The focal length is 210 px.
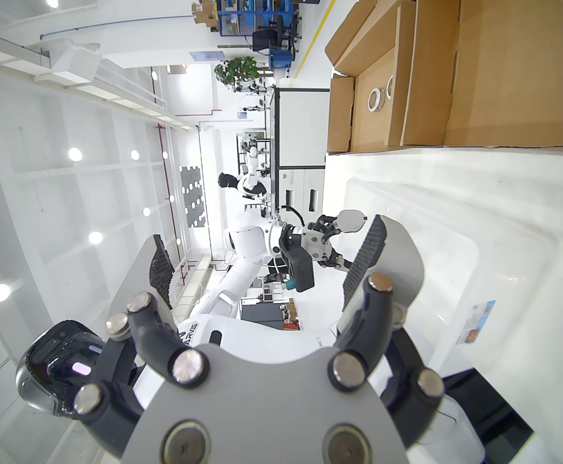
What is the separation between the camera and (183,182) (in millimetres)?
6557

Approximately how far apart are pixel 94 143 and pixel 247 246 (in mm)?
5158

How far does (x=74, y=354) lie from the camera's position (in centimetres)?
43.6

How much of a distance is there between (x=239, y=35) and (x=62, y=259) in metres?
4.76

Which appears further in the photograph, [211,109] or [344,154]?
[211,109]

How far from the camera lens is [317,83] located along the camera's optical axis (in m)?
2.72

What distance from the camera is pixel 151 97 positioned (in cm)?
530.9

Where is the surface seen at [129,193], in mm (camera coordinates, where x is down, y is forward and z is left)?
(-770, 4979, 3295)

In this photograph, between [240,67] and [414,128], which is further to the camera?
[240,67]

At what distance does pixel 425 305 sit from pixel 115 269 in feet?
18.31

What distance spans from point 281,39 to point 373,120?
429.0cm

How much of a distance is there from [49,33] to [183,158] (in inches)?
146.55

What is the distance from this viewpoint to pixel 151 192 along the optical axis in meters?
5.70

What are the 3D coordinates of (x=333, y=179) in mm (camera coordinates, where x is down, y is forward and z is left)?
(-173, 774, -233)

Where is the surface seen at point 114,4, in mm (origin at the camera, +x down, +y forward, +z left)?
(-3403, 2888, 2340)

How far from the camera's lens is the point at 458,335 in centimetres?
18.8

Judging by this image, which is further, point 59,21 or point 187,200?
point 187,200

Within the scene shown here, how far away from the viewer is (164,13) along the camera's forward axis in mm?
3042

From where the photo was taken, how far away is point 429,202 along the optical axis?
305 millimetres

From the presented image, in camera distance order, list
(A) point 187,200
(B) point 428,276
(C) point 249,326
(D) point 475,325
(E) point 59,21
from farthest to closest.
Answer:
(A) point 187,200 > (E) point 59,21 > (C) point 249,326 > (B) point 428,276 > (D) point 475,325

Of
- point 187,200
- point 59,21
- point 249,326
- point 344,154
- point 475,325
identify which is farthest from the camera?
point 187,200

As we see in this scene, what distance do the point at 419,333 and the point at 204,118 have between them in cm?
686.4

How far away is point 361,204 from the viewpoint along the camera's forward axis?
1.423 ft
